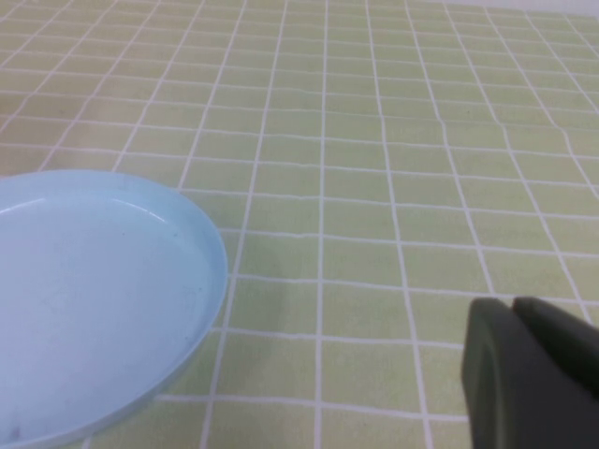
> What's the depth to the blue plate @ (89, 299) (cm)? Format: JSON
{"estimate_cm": 32}
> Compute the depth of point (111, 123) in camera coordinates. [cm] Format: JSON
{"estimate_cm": 47}
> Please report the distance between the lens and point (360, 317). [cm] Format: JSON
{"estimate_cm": 32}
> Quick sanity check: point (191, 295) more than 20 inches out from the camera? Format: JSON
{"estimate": false}
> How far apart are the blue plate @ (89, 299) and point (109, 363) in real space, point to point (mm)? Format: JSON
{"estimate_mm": 48}
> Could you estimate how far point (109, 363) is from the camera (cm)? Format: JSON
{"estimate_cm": 28}
